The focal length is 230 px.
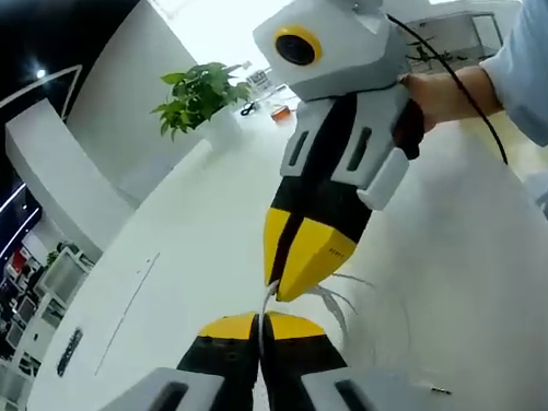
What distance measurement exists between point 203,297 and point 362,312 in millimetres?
185

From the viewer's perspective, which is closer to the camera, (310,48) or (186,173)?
(310,48)

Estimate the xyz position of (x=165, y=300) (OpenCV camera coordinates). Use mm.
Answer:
(-155, 139, 289)

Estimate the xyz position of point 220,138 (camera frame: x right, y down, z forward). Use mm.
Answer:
(-189, -240, 784)

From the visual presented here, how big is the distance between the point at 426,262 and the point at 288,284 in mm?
118

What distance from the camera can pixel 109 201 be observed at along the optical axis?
83.22 inches

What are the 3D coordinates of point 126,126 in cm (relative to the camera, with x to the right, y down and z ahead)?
(-181.8, -99.8, 232.3)

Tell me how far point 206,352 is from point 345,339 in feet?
0.38

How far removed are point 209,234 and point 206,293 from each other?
13.0 centimetres

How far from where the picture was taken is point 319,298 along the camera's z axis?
0.18 metres

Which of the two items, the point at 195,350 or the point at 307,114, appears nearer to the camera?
the point at 195,350

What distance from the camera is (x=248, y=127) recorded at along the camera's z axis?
2.828 feet

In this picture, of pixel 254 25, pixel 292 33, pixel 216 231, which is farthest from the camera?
pixel 254 25

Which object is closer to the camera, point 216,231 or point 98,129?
point 216,231

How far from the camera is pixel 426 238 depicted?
0.16m

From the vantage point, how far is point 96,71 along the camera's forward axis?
1.86 metres

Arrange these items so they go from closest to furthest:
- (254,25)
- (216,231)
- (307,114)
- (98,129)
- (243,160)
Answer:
(307,114) → (216,231) → (243,160) → (254,25) → (98,129)

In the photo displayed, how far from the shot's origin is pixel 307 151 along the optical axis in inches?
5.28

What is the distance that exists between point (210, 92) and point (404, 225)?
0.70 meters

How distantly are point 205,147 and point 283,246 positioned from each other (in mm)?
1094

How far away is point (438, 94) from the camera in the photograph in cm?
11.7

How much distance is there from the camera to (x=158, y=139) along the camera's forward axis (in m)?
2.39

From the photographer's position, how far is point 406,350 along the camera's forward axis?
0.361 ft
